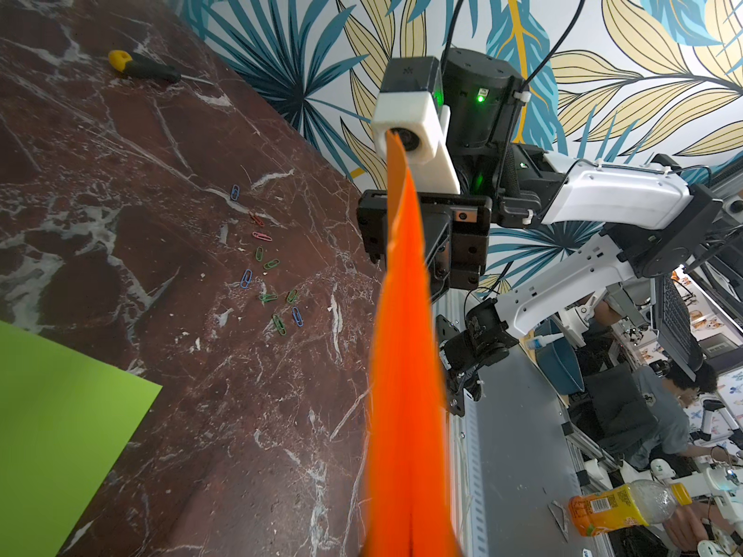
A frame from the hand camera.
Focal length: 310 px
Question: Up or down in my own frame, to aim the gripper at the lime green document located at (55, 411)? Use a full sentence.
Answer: In the gripper frame, pointing straight at the lime green document located at (55, 411) requires the gripper to move down.

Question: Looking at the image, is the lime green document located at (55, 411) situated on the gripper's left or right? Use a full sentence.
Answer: To grasp the lime green document located at (55, 411), the jaws have to slide left.

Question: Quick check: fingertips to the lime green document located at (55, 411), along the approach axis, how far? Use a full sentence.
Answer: Counting only the direction the gripper points, the lime green document located at (55, 411) is ahead of the jaw tips by 93 mm.

